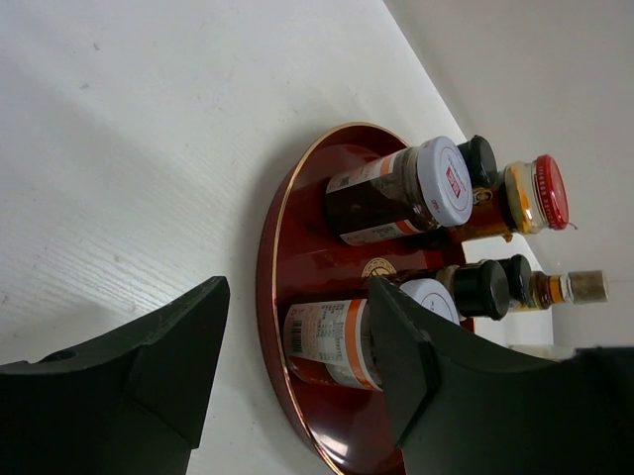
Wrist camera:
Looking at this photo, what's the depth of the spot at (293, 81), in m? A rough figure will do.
0.31 meters
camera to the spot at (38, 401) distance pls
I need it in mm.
50 millimeters
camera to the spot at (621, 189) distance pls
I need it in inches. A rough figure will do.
24 inches
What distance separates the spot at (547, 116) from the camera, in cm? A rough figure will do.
55 centimeters
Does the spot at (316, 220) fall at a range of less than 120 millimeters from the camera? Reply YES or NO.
NO
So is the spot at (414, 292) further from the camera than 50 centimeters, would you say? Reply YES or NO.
NO
